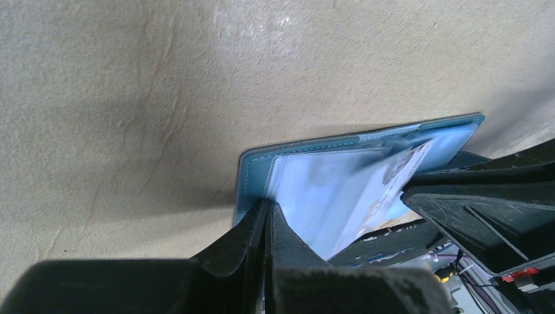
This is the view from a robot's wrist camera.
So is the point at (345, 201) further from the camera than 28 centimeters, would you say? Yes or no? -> No
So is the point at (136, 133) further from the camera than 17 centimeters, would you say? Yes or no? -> No
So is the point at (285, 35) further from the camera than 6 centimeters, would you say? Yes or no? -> Yes
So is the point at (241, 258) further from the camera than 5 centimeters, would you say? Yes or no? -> Yes
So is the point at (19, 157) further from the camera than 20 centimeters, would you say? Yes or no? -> No
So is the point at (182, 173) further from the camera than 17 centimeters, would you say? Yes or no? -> No
